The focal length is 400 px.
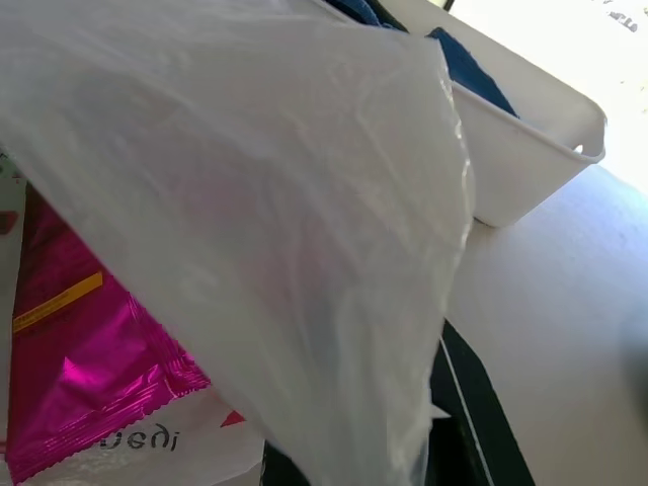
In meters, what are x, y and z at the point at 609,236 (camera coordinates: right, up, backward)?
(0.287, 0.006, -0.390)

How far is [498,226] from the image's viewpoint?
13.17 inches

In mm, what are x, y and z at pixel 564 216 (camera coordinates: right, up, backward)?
(239, 26, -385)

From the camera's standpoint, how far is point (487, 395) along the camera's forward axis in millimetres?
65

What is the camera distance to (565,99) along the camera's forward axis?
1.177 ft

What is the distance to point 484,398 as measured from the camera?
0.212 ft

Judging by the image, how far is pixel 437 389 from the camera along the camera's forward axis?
6.6 centimetres

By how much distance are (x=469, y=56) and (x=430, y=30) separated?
0.055 meters

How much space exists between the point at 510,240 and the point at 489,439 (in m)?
0.306

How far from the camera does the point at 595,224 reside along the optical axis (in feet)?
1.300

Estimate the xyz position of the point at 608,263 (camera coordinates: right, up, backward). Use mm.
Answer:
(264, -19, -360)

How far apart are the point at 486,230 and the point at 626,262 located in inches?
6.15

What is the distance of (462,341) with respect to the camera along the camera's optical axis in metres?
0.076

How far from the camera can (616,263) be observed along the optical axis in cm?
36.4

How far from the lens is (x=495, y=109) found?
25.8cm
